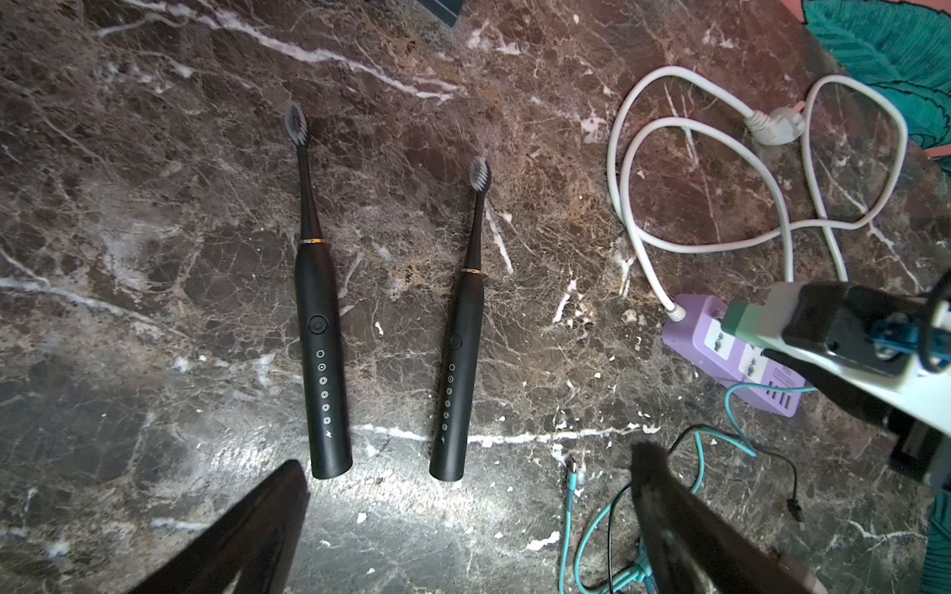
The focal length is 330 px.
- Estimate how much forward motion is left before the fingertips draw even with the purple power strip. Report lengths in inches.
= 6.9
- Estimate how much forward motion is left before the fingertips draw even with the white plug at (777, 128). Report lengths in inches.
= 12.0
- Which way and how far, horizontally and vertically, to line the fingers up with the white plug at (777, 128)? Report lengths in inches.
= 12.4 to the right, 2.8 up
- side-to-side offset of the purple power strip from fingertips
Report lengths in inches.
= 9.2 to the right
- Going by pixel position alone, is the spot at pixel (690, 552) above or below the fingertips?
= below
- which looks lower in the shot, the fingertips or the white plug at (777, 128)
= the fingertips
